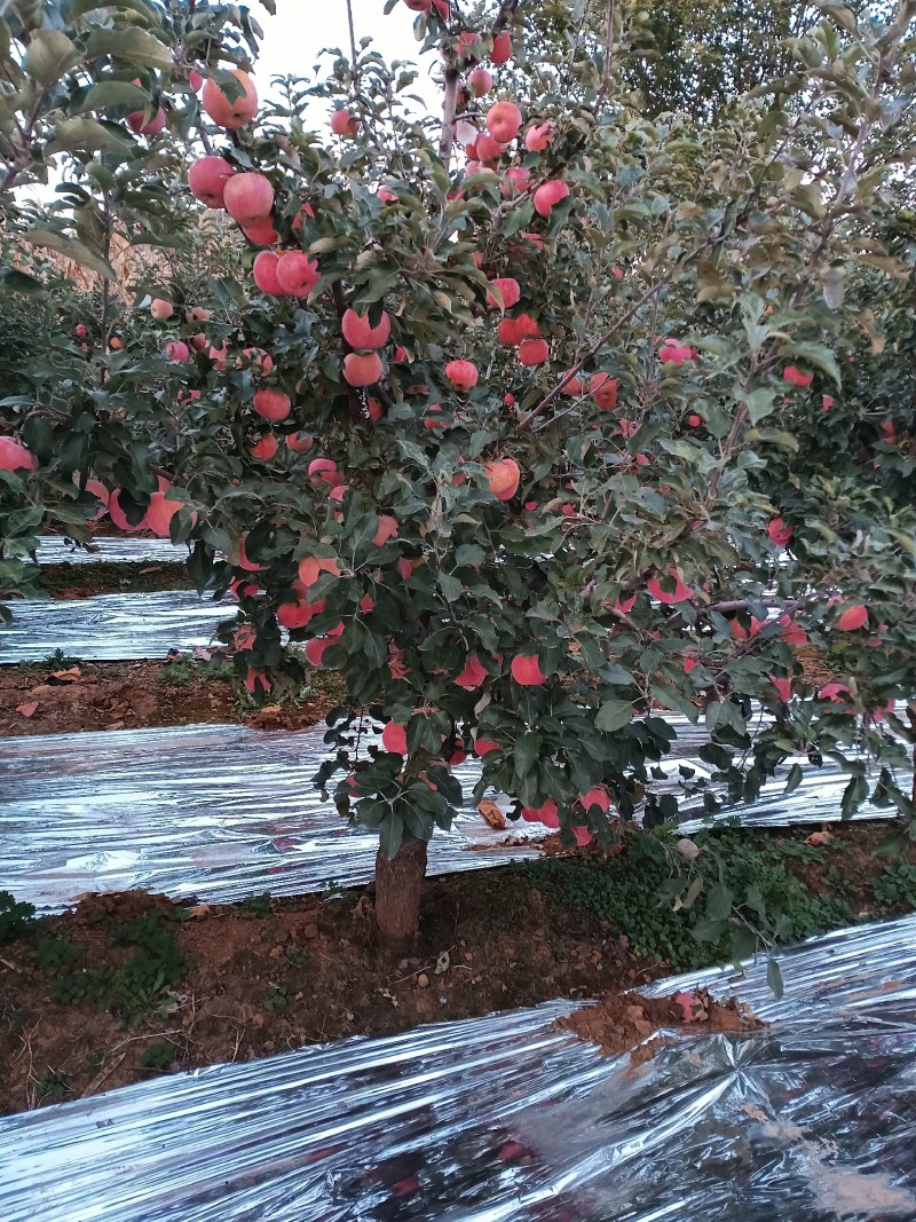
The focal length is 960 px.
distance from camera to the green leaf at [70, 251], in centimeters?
76.6 cm.
